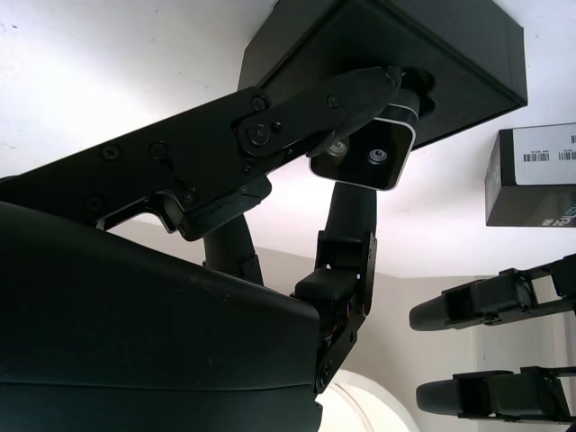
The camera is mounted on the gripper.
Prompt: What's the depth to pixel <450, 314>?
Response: It's 21.5 cm away.

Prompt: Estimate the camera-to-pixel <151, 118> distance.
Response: It's 25.7 cm away.

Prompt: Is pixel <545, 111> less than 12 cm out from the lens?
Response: no

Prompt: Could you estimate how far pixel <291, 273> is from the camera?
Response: 77.1 cm, roughly.

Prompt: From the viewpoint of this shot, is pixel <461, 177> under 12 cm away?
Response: no

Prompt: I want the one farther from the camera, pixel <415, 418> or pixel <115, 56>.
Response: Pixel <415, 418> is more distant.

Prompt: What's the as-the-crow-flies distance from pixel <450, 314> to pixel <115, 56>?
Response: Best guess: 24.5 cm.

